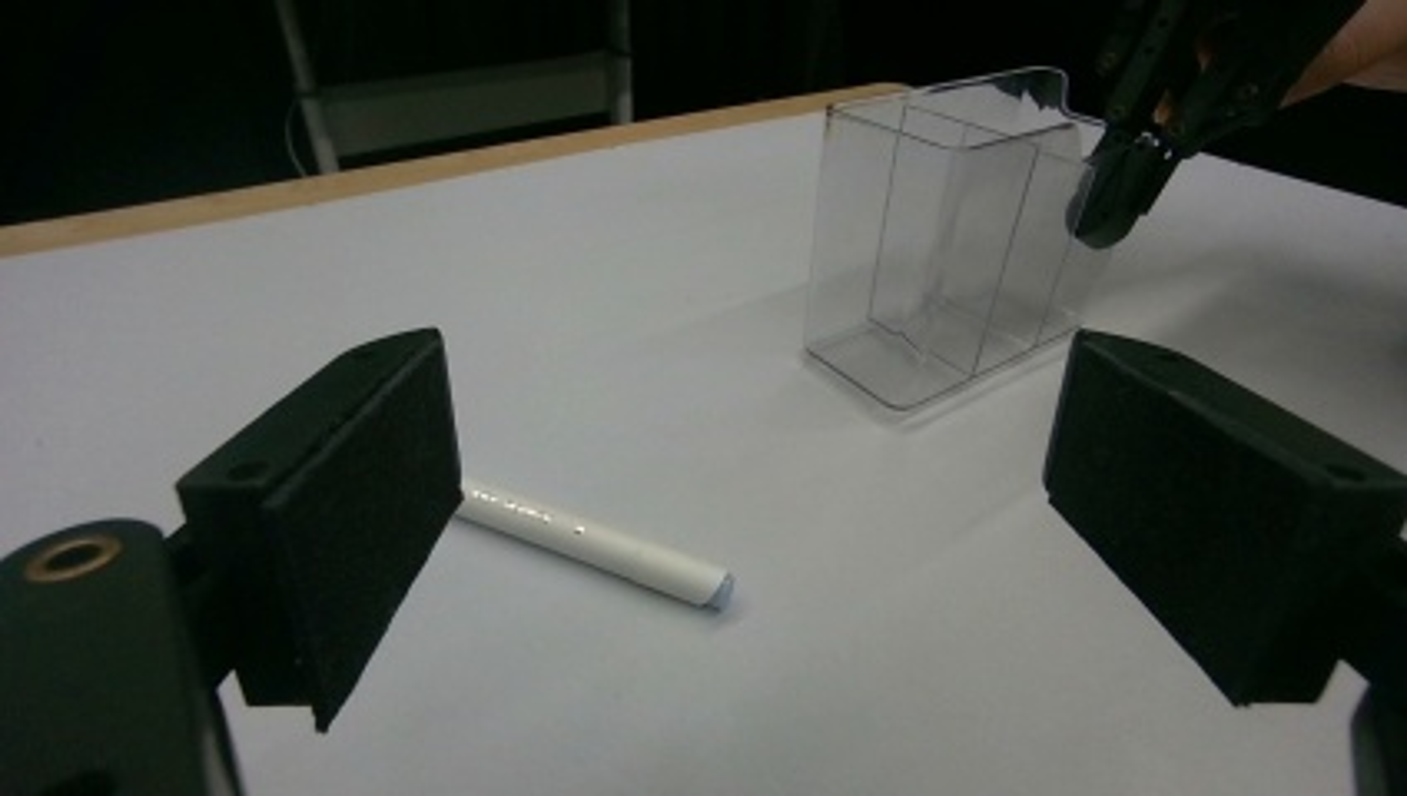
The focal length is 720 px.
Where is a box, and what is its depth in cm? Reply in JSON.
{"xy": [944, 250], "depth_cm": 23.6}
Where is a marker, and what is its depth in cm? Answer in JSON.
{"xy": [592, 542], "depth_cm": 22.0}
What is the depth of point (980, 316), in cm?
26.6
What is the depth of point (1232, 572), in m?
0.071
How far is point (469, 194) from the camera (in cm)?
44.8
